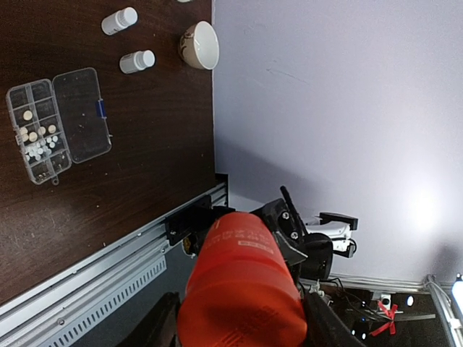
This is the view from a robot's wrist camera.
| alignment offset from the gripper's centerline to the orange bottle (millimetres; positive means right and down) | 1, -19 |
